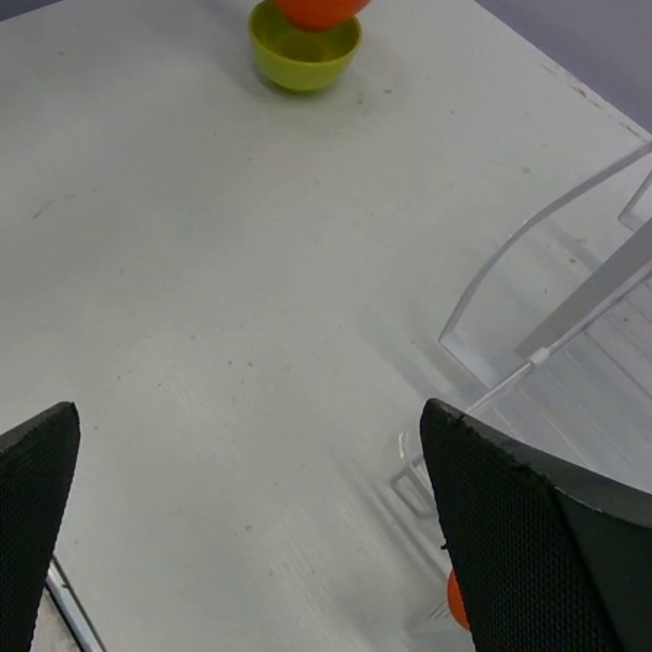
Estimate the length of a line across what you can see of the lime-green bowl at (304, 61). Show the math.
True size ≈ 9.7 cm
Opposite edges: (251, 38), (349, 60)
Size in pixels = √((349 − 251)² + (60 − 38)²) = 100 px
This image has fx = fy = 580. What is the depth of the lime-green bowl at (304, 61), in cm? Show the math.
Depth = focal length × true size / size in pixels = 580 × 9.7 / 100 = 56.3 cm
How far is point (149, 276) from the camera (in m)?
0.476
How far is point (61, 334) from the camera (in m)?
0.446
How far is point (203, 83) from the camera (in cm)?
58.9
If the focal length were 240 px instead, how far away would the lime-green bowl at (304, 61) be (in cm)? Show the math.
Depth = focal length × true size / size in pixels = 240 × 9.7 / 100 = 23.3 cm
